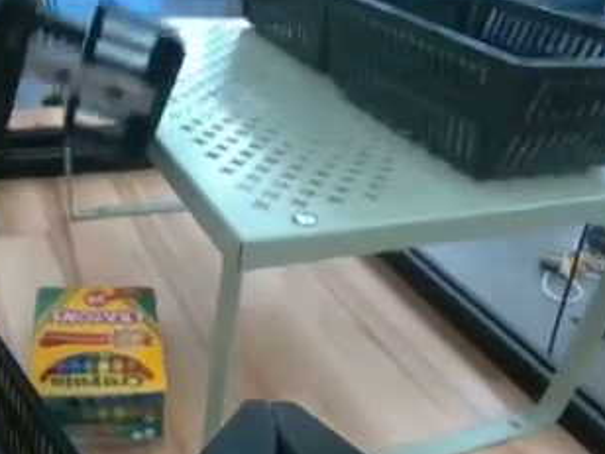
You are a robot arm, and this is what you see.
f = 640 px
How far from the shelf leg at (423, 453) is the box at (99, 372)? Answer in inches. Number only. 7.2
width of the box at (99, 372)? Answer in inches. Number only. 2.8
